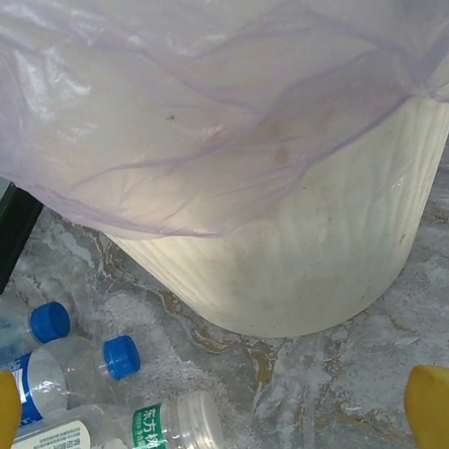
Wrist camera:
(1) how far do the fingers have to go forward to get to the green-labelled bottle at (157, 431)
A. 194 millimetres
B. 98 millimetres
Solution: B
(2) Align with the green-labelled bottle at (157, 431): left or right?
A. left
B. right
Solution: A
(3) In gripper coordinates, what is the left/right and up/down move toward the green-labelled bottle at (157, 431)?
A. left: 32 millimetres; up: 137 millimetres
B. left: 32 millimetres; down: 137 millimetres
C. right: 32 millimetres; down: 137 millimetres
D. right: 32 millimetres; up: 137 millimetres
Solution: B
